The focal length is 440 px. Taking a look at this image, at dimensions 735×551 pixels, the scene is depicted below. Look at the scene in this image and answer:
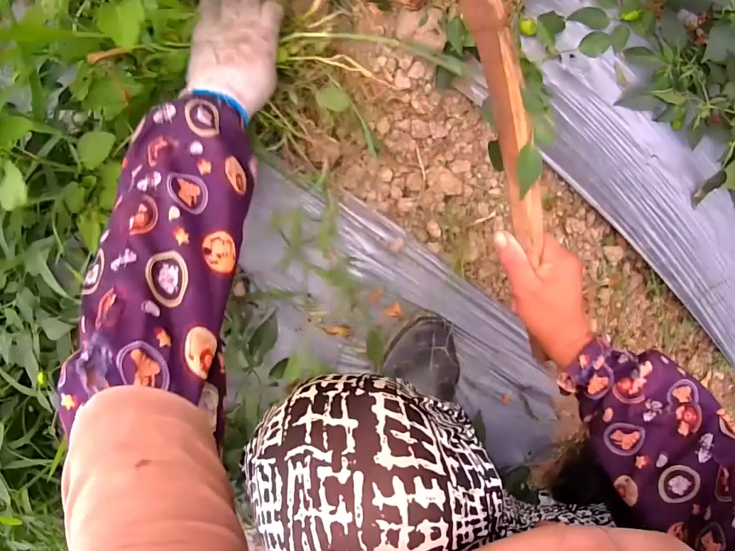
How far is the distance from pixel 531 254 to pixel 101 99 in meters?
0.450

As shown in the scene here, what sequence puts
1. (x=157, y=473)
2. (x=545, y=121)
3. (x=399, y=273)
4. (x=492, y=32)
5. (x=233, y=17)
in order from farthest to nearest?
(x=399, y=273) → (x=233, y=17) → (x=545, y=121) → (x=492, y=32) → (x=157, y=473)

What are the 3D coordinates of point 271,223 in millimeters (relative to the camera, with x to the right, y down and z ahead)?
(-115, -62, 513)

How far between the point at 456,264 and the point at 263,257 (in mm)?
241

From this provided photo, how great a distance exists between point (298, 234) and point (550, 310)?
297 millimetres

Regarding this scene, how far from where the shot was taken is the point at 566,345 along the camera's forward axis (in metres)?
0.365

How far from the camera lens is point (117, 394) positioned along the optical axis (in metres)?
0.200

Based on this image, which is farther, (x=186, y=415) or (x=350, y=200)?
(x=350, y=200)

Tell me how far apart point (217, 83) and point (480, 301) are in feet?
1.356

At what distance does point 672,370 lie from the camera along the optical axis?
0.309 meters

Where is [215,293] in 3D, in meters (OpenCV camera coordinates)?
(-0.098, 0.012, 0.271)

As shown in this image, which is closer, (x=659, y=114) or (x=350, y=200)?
(x=659, y=114)

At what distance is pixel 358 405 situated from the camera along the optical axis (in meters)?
0.199

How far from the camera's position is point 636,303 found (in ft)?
1.880

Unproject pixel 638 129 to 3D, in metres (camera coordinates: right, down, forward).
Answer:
(0.309, -0.167, 0.411)

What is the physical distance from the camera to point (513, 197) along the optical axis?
1.171 feet

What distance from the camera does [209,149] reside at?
313 mm

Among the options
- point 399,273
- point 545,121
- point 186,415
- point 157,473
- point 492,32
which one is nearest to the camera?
point 157,473

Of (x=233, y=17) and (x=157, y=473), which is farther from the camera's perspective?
(x=233, y=17)

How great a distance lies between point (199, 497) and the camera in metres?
0.185

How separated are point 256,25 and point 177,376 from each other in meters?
0.349

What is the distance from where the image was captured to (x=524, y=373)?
1.934 feet

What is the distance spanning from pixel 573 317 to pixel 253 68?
0.384 meters
